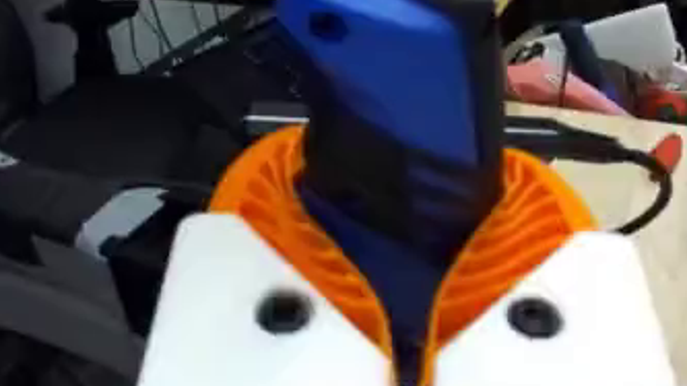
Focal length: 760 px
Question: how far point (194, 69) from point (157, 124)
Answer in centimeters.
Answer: Straight line: 70.2 cm.

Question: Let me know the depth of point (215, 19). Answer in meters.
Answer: 3.396 m from the camera.

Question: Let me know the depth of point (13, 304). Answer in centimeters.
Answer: I'd say 50.1 cm.

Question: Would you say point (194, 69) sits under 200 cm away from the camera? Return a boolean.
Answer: true

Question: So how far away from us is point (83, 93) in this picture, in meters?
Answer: Looks like 1.949 m.

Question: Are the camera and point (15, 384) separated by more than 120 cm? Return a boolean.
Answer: true

